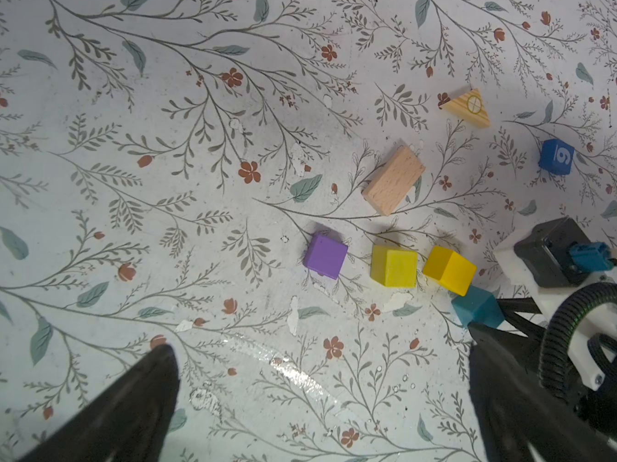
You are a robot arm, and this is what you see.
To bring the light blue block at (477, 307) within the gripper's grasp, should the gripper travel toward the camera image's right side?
Yes.

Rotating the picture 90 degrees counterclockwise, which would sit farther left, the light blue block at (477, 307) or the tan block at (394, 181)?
The tan block.

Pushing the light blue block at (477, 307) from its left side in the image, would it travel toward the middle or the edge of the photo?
The edge.

